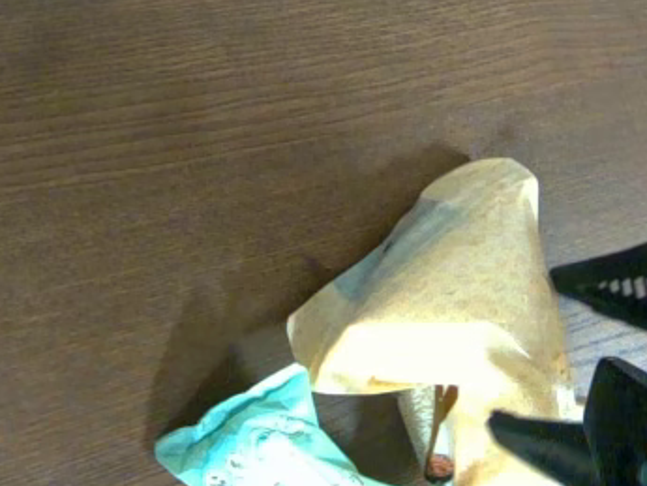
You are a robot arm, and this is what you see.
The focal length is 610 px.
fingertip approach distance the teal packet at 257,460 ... 110 millimeters
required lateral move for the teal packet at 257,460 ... Left
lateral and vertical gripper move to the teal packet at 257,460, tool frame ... 13 millimeters to the left and 150 millimeters down
